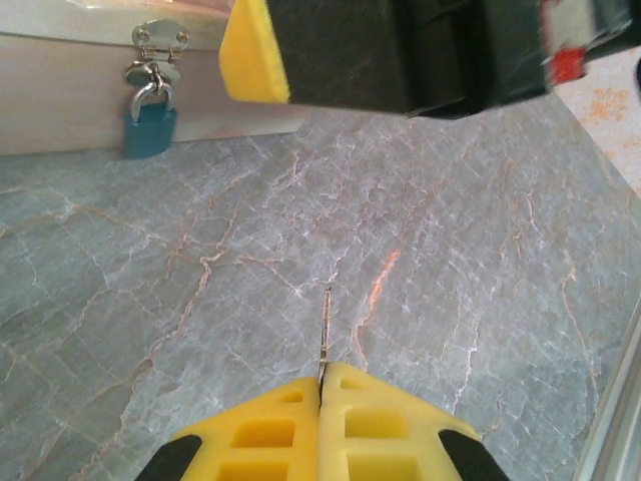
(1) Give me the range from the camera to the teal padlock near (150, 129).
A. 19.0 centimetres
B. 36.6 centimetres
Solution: A. 19.0 centimetres
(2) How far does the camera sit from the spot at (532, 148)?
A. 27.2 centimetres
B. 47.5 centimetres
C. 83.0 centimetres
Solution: B. 47.5 centimetres
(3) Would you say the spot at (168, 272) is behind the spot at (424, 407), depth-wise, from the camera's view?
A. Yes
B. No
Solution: A. Yes
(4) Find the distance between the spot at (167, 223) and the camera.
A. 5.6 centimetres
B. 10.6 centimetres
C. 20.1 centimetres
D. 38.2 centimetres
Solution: C. 20.1 centimetres
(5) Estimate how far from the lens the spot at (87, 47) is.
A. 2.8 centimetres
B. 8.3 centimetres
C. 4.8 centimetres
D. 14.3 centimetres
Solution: D. 14.3 centimetres
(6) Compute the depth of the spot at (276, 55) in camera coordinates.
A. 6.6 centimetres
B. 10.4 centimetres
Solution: B. 10.4 centimetres
